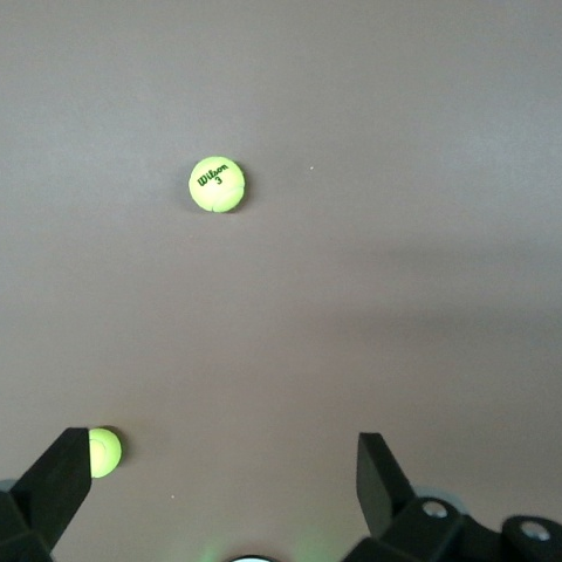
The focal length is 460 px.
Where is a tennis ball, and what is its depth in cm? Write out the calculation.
Location: (218, 185)
Edge pixels: (187, 184), (245, 184)
Size in the image = 245 - 187 = 58 px
Real size ~ 7.0 cm
Distance = focal length * real size / size in the image = 460 * 7.0 / 58 = 55.5 cm
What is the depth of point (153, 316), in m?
0.64
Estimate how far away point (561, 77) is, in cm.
55.5
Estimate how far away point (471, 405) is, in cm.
64.0
